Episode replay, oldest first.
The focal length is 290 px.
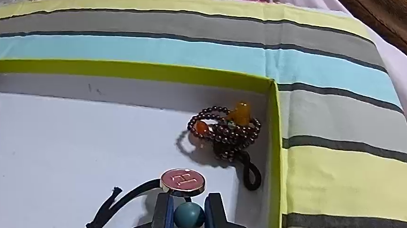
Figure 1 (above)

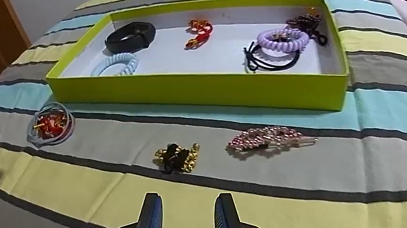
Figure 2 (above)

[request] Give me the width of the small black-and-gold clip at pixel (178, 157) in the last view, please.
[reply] ~2.0 cm
